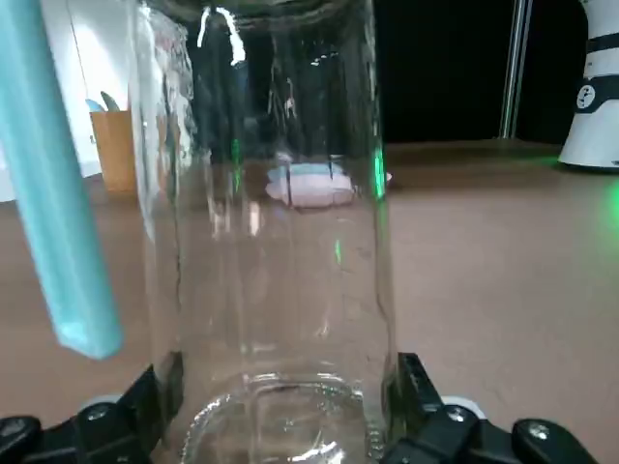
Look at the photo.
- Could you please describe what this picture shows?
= A clear glass jar stands between black gripper fingers on a brown surface, with a light blue stick-like object at the left and a few other items in the background.
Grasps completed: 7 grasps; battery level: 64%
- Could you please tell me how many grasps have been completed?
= 7 grasps have been completed.
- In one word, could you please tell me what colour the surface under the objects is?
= Brown
- In this picture, how far from the camera is the spot at (x=320, y=48)? In centimetres, please.
= 17.0
- Could you work out the distance between the spot at (x=117, y=250) and the table at (x=503, y=251)? In centimetres, please.
= 34.5
- What's the z-distance of the spot at (x=536, y=194) from the camera? In centimetres, please.
= 49.9
- Check which of the spot at (x=375, y=377) and the table at (x=503, y=251) is farther from the camera.
= table at (x=503, y=251)
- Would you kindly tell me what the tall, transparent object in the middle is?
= A clear glass jar
